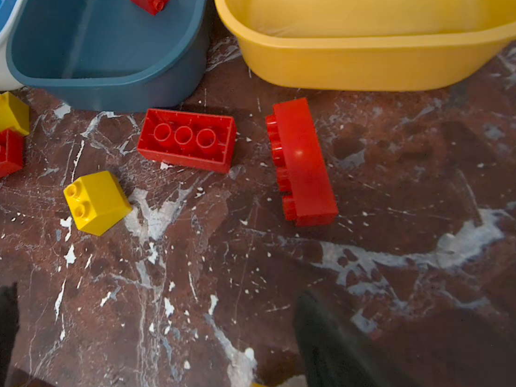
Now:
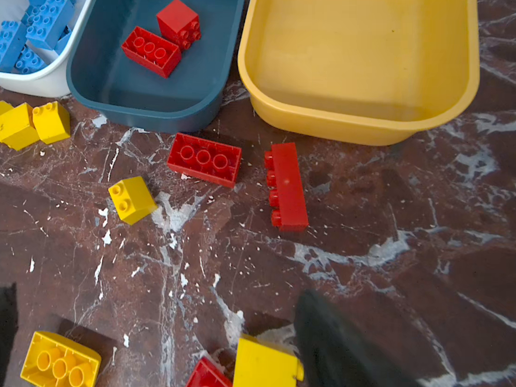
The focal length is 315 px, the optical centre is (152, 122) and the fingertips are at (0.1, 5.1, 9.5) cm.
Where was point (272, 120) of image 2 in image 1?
[272, 73]
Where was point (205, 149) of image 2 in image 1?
[186, 124]
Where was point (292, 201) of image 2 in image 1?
[310, 181]
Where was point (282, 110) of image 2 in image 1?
[280, 47]
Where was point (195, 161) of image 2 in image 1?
[174, 142]
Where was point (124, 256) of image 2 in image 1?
[91, 278]
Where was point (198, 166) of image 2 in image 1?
[177, 148]
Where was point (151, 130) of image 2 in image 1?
[121, 111]
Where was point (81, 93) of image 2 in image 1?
[25, 71]
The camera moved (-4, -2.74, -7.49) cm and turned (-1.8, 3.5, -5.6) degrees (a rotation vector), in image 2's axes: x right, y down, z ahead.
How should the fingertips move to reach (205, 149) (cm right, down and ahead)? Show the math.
Same point in image 1: (186, 124)
Lens distortion: small
With the camera's turn undone = (186, 124) rotated by (1.8, -3.5, 5.6) degrees = (167, 116)
Shift in x = 167 - 205 = -38 px
Pixels from centre = 167 - 152 = 15 px
Depth = (focal length * move right - pixels from centre * move ahead) / shift = (315 * (-4) - 15 * (-7.49)) / (-38) = (-1260 - (-112.35)) / (-38) = -1147.65 / (-38) = 30.2 cm
Right of the camera: about 5.1 cm
Down from the camera: about 2.4 cm
From the fingertips = (right, down, depth) - fingertips = (5.1, 2.4, 30.2) - (0.1, 5.1, 9.5) = (5.0, -2.7, 20.7) cm
Between the fingers? no
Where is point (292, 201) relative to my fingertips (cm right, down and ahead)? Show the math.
Same point in image 1: (310, 181)
Lens distortion: small, but non-square pixels can throw off triangulation
Depth by eye: about 25.0 cm
Right of the camera: about 11.2 cm
Down from the camera: about 5.9 cm
From the fingertips = (right, down, depth) - fingertips = (11.2, 5.9, 25.0) - (0.1, 5.1, 9.5) = (11.1, 0.8, 15.5) cm
Between the fingers? no
